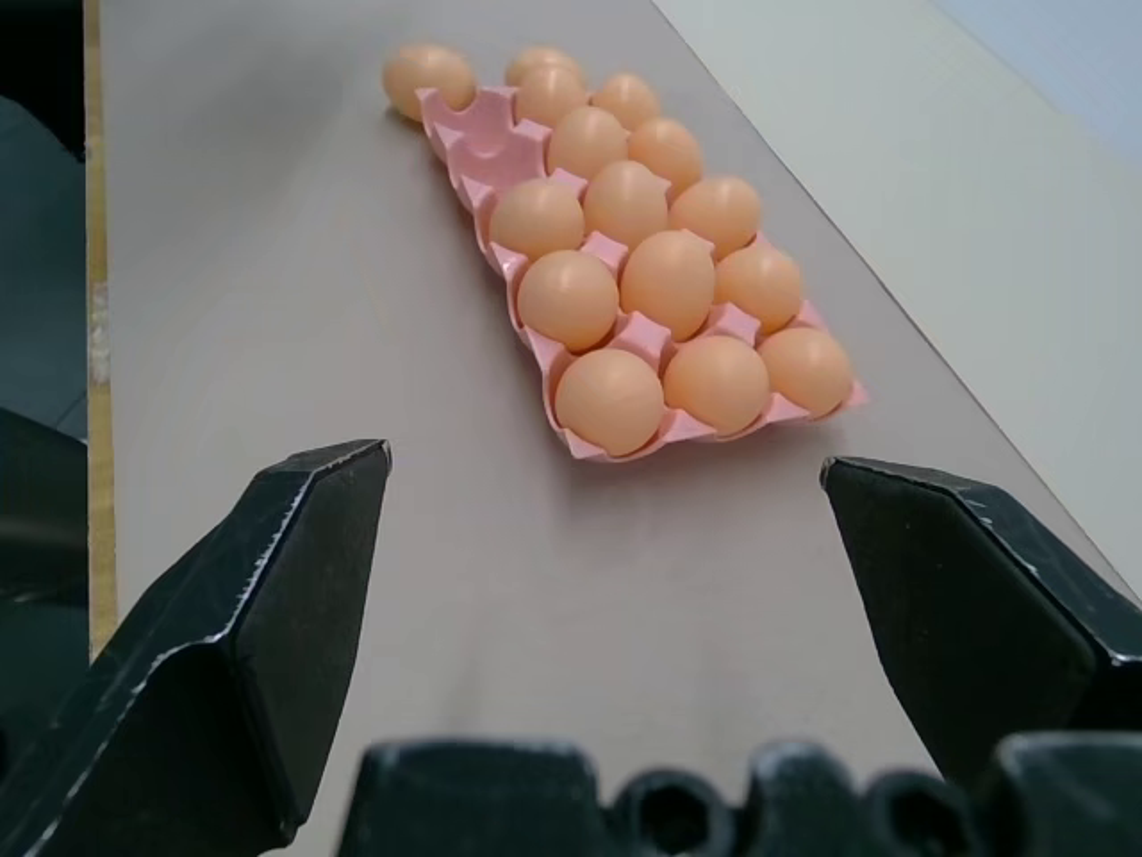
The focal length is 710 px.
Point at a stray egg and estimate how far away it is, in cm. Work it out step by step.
Pixel: (609, 393)
Opposite edges: (567, 371), (657, 425)
Apparent span = √((657 − 567)² + (425 − 371)²) = 105 px
Real span ≈ 3.7 cm
Depth = focal length × real span ÷ apparent span = 710 × 3.7 ÷ 105 = 25.0 cm
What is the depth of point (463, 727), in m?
0.196
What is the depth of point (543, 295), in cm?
26.3
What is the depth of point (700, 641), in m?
0.224
